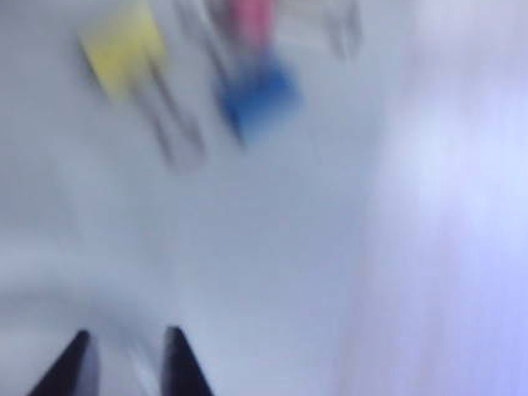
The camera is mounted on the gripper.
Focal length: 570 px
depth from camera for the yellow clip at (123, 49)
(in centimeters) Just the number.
18.8

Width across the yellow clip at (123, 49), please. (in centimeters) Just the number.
2.6

